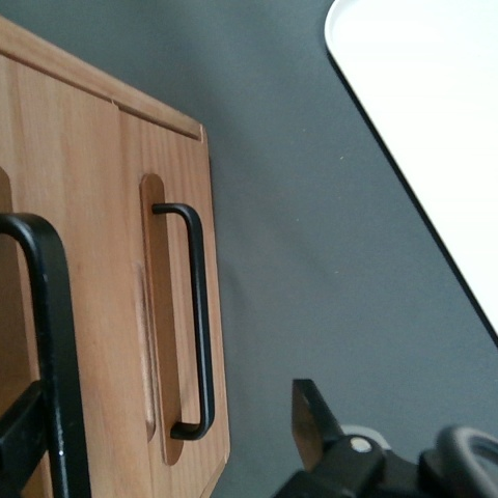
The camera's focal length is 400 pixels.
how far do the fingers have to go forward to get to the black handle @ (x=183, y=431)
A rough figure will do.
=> 5 inches
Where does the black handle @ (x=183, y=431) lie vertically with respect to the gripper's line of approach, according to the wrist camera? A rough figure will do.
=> down 4 inches
